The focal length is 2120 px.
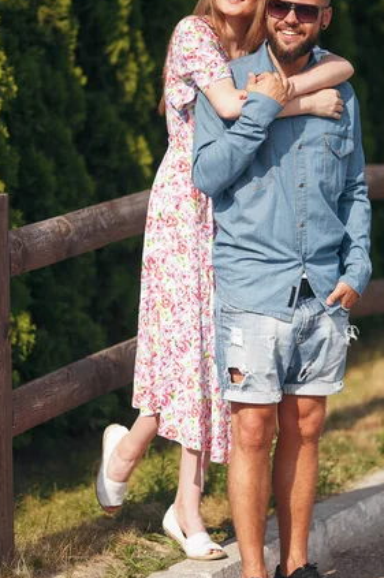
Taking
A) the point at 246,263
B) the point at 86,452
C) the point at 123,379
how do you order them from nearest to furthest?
the point at 246,263, the point at 123,379, the point at 86,452

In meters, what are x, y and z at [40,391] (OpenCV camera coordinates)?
(-0.52, 0.35, 7.29)

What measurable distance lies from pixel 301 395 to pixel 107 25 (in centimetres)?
395

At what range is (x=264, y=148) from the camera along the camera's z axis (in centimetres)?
657

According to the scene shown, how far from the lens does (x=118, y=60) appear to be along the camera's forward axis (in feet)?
33.9

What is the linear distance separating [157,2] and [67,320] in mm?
2056

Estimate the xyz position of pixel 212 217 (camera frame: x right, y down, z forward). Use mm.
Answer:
(70, -243, 7253)

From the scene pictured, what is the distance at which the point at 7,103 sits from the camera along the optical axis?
360 inches

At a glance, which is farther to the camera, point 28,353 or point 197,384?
point 28,353

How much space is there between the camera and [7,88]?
8978mm

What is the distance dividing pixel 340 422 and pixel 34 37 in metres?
2.53

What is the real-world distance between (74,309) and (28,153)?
0.82m

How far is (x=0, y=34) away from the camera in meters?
9.12

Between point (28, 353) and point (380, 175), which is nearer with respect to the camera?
point (28, 353)

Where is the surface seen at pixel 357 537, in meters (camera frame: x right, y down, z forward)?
(0.65, 0.98, 8.35)

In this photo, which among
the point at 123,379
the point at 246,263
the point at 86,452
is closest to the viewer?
the point at 246,263

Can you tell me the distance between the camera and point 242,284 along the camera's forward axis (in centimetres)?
655

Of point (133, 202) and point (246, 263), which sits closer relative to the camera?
point (246, 263)

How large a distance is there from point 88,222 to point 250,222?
147 centimetres

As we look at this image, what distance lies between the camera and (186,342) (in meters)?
7.24

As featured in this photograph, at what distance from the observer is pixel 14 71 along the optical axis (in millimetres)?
9233

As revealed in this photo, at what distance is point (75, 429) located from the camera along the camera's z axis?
1037 centimetres

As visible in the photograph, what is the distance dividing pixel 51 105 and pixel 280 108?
3.49 meters
